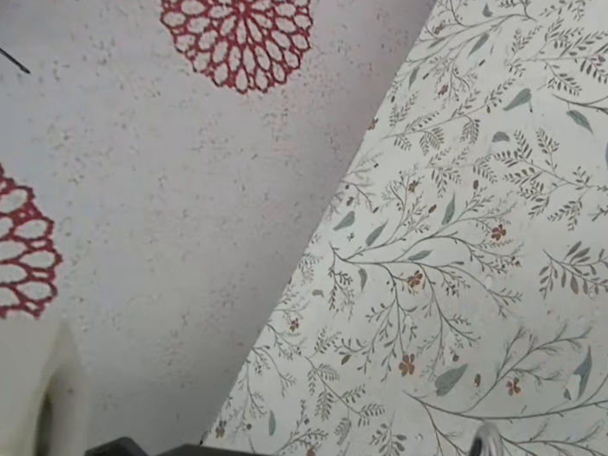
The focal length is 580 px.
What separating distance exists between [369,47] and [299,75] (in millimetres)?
108

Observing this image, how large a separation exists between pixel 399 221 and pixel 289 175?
21.7 centimetres

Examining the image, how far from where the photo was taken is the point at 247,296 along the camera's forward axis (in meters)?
0.747

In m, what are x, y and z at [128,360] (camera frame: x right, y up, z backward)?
(-0.172, -0.132, -0.697)

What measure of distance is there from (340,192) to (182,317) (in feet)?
0.715

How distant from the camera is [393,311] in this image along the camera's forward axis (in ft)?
1.691

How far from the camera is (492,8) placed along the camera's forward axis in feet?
2.027

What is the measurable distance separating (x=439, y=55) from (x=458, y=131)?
5.25 inches

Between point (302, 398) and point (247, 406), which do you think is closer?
point (302, 398)

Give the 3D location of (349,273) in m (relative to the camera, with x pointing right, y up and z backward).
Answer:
(0.049, -0.042, -0.596)

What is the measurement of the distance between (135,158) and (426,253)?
325mm

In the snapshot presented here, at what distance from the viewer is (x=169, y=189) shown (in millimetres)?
695

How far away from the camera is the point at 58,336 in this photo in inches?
4.82

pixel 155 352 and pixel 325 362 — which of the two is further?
pixel 155 352

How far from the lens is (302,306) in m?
0.633

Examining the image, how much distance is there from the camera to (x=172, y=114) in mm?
686

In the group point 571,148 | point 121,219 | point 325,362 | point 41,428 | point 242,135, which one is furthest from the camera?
point 242,135

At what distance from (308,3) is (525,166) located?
380mm

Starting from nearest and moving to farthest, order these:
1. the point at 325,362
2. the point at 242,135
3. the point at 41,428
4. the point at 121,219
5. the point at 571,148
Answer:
the point at 41,428 → the point at 571,148 → the point at 325,362 → the point at 121,219 → the point at 242,135

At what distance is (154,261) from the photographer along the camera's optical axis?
0.696 metres

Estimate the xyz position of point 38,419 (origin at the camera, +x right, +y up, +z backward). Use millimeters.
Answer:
(-42, -30, -115)

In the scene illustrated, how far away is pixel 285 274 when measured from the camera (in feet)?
2.512
